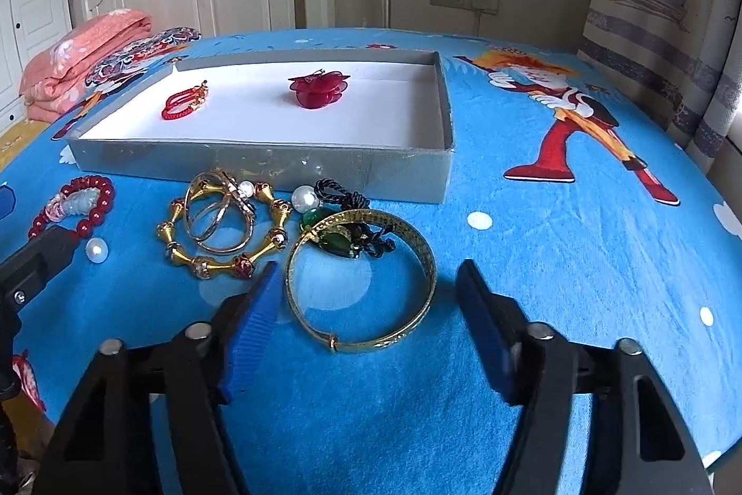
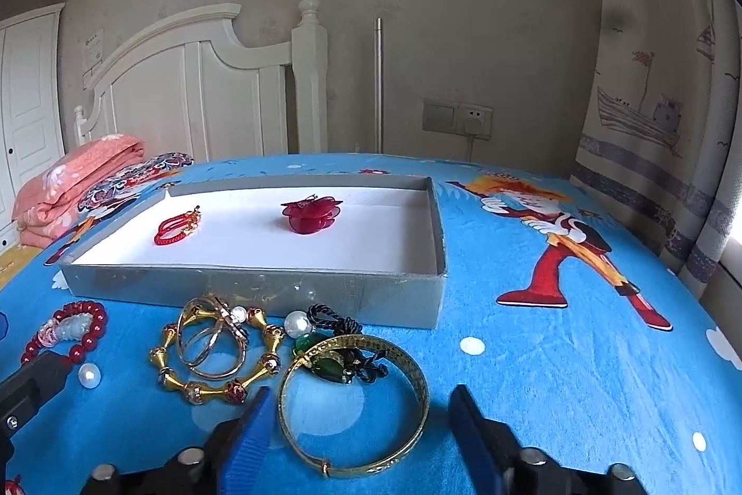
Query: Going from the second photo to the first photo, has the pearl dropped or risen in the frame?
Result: risen
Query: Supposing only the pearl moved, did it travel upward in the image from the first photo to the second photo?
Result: no
